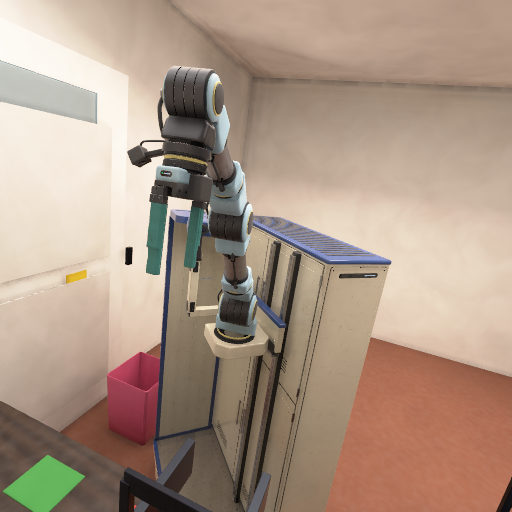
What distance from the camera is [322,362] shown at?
3.332 feet

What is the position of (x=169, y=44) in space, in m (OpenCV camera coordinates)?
(-0.613, -1.499, 2.209)

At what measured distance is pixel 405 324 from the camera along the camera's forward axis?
11.470ft

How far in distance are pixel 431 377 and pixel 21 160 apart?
3.562 meters

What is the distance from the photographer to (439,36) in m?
2.071

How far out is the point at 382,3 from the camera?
1.795m

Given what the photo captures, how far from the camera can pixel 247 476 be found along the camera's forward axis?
4.545ft

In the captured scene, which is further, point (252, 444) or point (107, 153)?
point (107, 153)

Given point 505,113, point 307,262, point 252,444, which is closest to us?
point 307,262

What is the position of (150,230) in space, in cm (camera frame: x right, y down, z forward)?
(-14.3, -3.4, 42.1)

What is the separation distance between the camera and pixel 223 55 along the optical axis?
2.891 m

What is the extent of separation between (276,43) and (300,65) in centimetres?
49.9

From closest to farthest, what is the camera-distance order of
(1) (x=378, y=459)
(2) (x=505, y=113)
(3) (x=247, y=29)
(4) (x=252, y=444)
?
(4) (x=252, y=444), (1) (x=378, y=459), (3) (x=247, y=29), (2) (x=505, y=113)

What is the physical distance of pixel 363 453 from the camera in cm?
204.8

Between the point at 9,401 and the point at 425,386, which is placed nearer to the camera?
the point at 9,401

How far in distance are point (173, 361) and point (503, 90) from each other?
3.546 meters

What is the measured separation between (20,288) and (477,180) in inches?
145.37

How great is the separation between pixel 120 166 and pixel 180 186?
1.681 metres

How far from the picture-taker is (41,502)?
2.134 ft

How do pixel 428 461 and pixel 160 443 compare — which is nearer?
pixel 160 443

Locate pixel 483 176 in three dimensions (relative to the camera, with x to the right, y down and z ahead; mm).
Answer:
(2173, -759, 2976)

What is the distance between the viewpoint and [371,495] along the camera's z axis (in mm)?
1776

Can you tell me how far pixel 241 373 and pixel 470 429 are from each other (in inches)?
83.20
